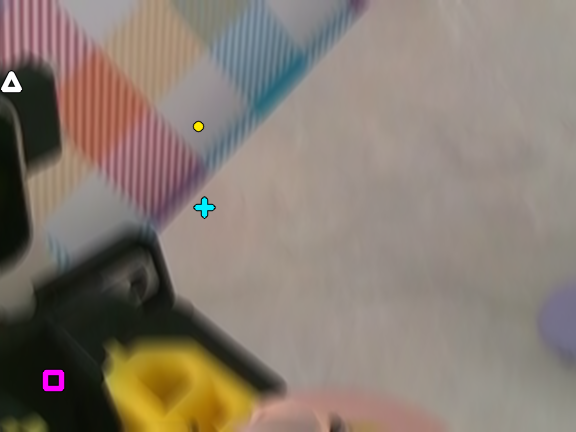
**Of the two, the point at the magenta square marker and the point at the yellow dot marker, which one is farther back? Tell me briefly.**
That's the point at the yellow dot marker.

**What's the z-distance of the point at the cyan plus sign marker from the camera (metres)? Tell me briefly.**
About 0.706 m.

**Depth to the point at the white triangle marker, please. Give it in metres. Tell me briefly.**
The camera is 0.136 m from the point at the white triangle marker.

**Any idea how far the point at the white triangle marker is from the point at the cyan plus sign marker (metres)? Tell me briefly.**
That's roughly 0.572 m.

